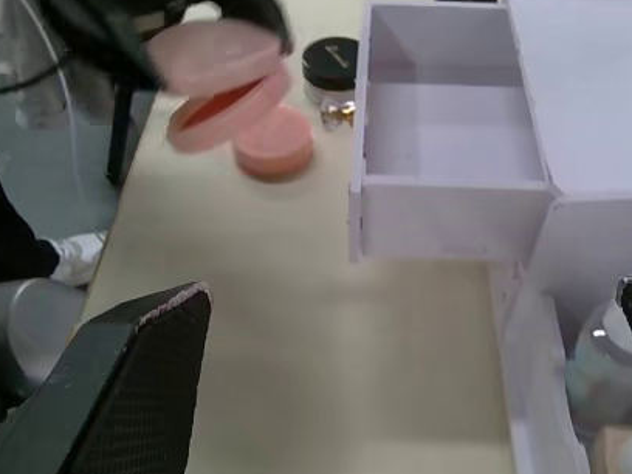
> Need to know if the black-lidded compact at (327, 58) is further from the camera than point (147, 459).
Yes.
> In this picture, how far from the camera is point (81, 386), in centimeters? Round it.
Close to 7 cm.
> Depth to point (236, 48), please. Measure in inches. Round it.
10 in, roughly.
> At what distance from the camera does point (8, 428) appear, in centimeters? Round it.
Roughly 6 cm from the viewpoint.
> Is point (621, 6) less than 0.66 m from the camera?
Yes.
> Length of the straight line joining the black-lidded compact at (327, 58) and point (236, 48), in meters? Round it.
Around 0.20 m.
